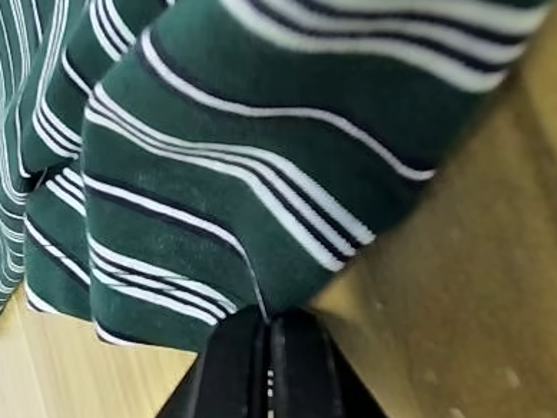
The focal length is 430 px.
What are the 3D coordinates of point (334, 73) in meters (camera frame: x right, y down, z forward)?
(0.009, -0.023, 0.078)

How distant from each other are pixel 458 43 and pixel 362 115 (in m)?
0.017

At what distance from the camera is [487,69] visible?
74 millimetres

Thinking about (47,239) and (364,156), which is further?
(47,239)

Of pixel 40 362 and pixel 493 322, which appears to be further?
pixel 40 362

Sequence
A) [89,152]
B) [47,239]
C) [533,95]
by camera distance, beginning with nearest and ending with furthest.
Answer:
[533,95]
[89,152]
[47,239]

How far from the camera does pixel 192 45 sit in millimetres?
81

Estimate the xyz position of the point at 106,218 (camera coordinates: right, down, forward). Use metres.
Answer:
(-0.043, 0.002, 0.107)

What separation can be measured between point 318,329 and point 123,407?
111 millimetres

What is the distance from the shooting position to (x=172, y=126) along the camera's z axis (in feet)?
0.281

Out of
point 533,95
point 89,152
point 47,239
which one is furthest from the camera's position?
point 47,239

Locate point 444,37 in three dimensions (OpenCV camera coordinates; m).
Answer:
(0.026, -0.026, 0.073)

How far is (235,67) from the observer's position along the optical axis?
0.260ft

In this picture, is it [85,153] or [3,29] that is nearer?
[85,153]

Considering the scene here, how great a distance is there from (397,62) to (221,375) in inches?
2.31

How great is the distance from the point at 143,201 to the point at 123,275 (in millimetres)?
23

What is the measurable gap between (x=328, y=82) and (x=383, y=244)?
3.0cm

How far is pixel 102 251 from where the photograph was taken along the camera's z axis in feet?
0.362

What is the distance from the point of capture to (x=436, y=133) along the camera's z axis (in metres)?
0.077

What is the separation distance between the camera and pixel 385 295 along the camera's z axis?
0.087m

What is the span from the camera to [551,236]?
2.76 inches

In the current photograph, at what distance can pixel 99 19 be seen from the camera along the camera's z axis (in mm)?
115

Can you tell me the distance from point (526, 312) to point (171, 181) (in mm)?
72
